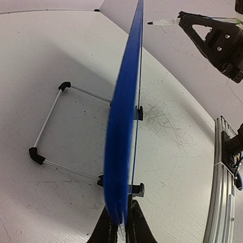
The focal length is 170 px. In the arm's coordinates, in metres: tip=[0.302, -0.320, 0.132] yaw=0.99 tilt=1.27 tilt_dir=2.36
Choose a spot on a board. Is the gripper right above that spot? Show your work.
Board: pixel (125, 116)
Spot straight below the gripper: (66, 224)
Error right in the image ~ -0.037 m (as if seen from straight overhead; perspective puts the point's pixel right of the landing spot)
Error up in the image ~ 0.007 m
Image right, in the arm's axes = (cos(yaw), sin(yaw)) = (cos(0.99), sin(0.99)) = (0.549, 0.836)
Image up, in the arm's axes = (-sin(yaw), cos(yaw)) = (-0.836, 0.549)
Move = error right * image right + error up * image up = -0.037 * (0.549, 0.836) + 0.007 * (-0.836, 0.549) = (-0.026, -0.027) m
New position = tip + move = (0.302, -0.320) + (-0.026, -0.027) = (0.276, -0.347) m
Distance to move = sqrt((-0.026)**2 + (-0.027)**2) = 0.037 m
Lined up (within 0.02 m)? 0.037 >= 0.02, so no
